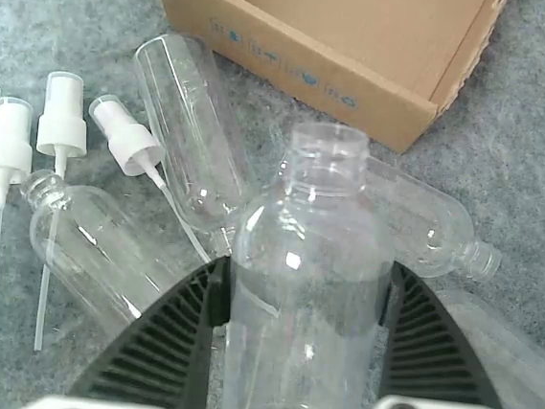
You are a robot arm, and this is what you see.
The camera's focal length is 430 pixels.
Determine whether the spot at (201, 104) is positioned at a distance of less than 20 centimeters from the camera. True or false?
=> false
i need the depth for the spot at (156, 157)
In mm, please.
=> approx. 229 millimeters
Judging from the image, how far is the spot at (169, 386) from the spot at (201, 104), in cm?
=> approx. 17.5 centimeters
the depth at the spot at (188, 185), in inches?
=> approx. 9.1 inches
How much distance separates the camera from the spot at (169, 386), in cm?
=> approx. 8.7 centimeters
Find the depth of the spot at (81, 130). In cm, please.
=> approx. 23.0 centimeters
